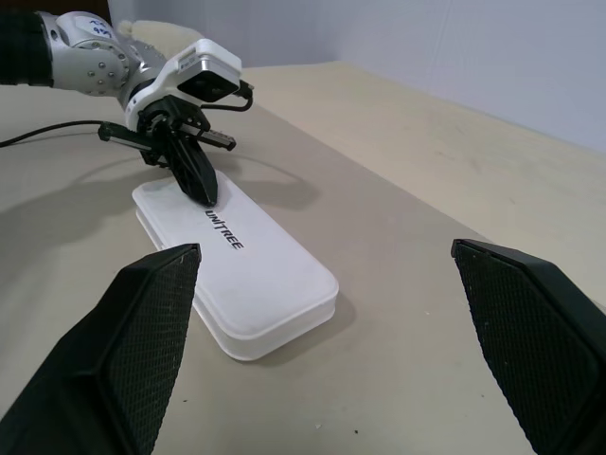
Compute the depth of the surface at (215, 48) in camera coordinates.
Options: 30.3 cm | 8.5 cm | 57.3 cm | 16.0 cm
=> 30.3 cm
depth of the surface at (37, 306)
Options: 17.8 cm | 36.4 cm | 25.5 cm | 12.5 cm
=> 25.5 cm
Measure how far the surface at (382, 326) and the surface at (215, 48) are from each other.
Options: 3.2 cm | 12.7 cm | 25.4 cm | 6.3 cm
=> 25.4 cm
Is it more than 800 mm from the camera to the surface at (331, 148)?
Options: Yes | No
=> No
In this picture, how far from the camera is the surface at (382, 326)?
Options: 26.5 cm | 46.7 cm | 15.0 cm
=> 26.5 cm
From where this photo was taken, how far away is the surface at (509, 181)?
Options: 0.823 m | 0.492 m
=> 0.492 m
